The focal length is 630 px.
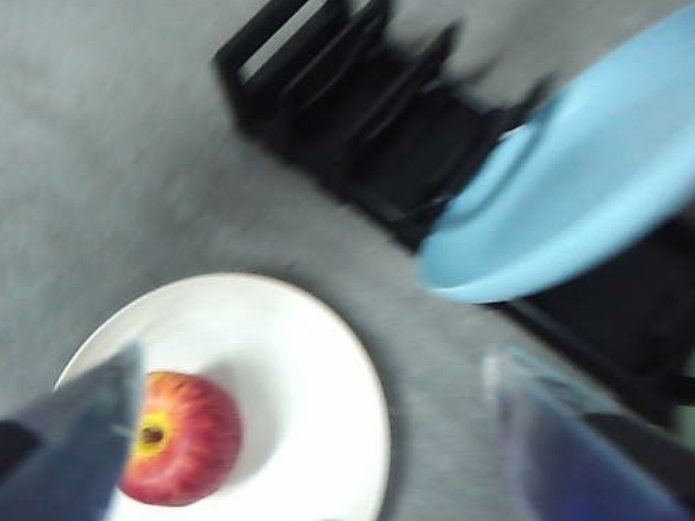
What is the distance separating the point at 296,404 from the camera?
381 mm

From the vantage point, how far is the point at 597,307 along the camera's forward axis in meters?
0.39

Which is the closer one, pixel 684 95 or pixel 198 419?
pixel 684 95

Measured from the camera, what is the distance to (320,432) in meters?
0.37

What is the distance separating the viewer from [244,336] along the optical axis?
39.6cm

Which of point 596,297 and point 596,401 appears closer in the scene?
point 596,401

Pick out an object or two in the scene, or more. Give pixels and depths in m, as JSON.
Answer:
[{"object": "apple", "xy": [184, 439], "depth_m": 0.315}]

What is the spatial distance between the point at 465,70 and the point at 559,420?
1.315 feet

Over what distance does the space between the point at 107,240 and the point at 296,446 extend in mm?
196

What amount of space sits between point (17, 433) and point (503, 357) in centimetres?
8.6

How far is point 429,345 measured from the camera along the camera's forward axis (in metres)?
0.40

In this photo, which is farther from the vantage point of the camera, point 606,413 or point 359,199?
point 359,199

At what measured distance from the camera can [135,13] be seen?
1.677 ft

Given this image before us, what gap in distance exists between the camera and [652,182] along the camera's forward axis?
232 millimetres

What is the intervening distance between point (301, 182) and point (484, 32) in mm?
182

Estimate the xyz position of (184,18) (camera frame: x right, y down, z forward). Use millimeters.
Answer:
(-133, -197, 506)

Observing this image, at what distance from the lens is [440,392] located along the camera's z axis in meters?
0.39

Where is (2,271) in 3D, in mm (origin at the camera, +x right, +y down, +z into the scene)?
(-240, 7, 432)
